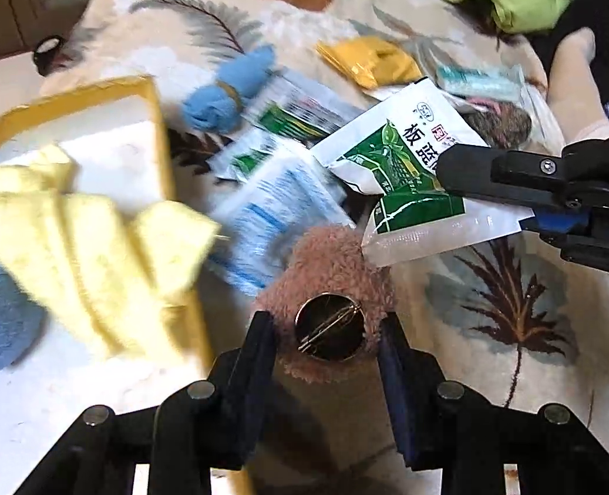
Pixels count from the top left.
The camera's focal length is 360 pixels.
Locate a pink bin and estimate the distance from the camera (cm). not in frame
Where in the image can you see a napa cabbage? no napa cabbage in view
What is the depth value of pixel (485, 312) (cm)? 21.6
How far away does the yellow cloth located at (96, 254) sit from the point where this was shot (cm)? 14.3
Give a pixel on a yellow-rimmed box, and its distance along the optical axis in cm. (54, 107), 19.4 cm
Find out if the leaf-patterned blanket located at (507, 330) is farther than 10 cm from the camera yes
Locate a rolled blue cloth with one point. (226, 100)
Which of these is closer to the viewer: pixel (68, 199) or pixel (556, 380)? pixel (68, 199)
